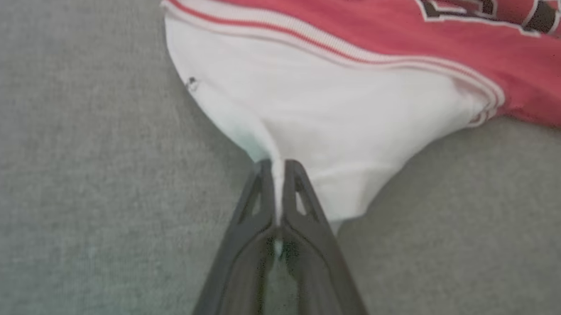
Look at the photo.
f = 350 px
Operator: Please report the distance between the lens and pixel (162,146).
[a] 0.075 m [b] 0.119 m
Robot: b
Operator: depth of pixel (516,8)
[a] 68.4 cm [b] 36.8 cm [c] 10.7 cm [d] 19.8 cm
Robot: d
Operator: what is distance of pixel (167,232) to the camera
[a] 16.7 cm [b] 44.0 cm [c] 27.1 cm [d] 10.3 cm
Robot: d
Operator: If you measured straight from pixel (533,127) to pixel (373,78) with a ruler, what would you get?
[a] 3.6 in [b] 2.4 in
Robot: a
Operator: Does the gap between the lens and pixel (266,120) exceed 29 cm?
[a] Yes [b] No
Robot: b
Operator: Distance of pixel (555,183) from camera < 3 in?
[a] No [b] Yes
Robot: a
